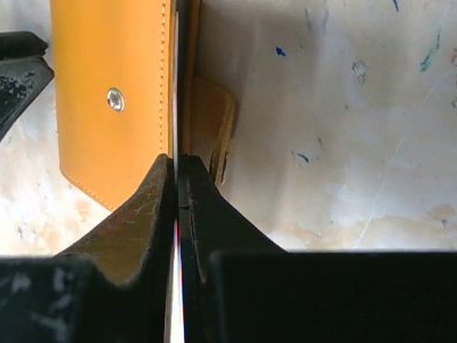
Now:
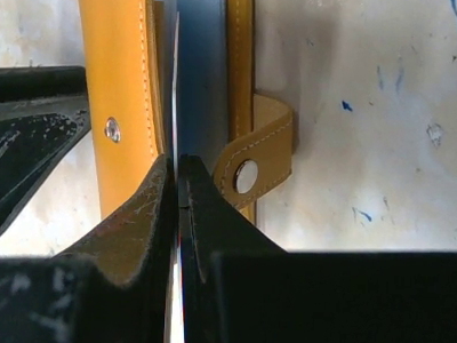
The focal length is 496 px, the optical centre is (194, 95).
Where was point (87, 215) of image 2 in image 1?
[50, 189]
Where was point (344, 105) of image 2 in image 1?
[278, 51]
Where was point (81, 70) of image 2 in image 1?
[32, 35]
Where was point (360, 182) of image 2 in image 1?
[296, 125]
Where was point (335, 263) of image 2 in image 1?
on the gripper
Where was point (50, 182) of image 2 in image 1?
[14, 159]
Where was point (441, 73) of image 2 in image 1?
[361, 10]
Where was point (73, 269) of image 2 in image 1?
on the gripper
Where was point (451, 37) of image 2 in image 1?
out of view
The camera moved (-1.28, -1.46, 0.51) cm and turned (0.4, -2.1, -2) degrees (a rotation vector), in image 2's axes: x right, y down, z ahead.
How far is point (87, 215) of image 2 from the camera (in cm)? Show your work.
Same point in image 1: (50, 189)
Lens distortion: small
Corrected for the turn = (50, 189) rotated by (-0.4, 2.1, 2) degrees = (66, 187)
Parallax in y = 187 - 215 = -28 px
Pixels from centre = 187 - 95 = 92 px
Depth = (focal length × move down - pixels from centre × move ahead) / parallax = (496 × (-1.46) - 92 × 0.51) / (-28) = (-724.16 - 46.92) / (-28) = -771.08 / (-28) = 27.5 cm
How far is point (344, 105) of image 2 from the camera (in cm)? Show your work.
Same point in image 1: (278, 51)
Lens distortion: small
Corrected for the turn = (278, 51) rotated by (-0.4, 2.1, 2) degrees = (298, 57)
Parallax in y = 57 - 105 = -48 px
Pixels from centre = 57 - 95 = -38 px
Depth = (focal length × move down - pixels from centre × move ahead) / parallax = (496 × (-1.46) - (-38) × 0.51) / (-48) = (-724.16 - (-19.38)) / (-48) = -704.78 / (-48) = 14.7 cm
